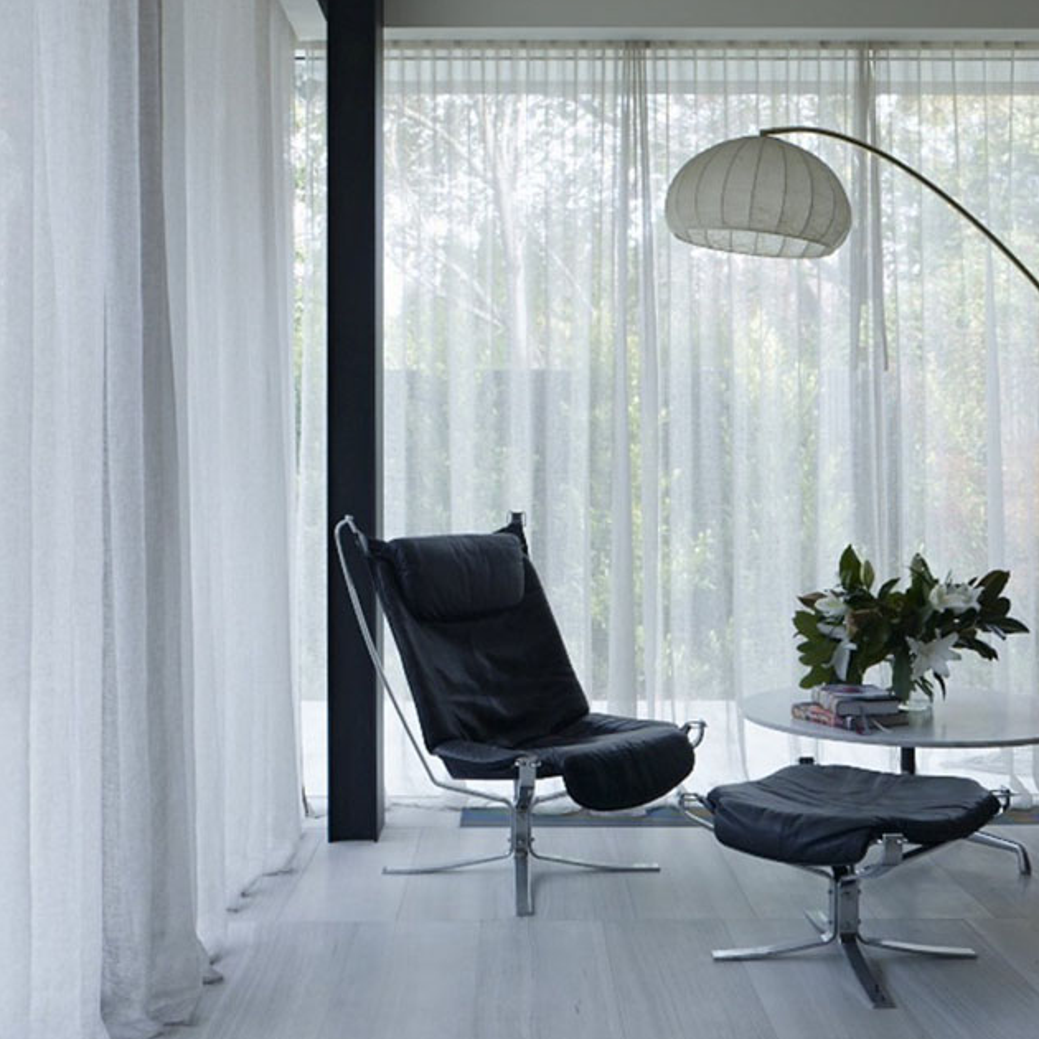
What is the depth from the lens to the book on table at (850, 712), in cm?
448.4
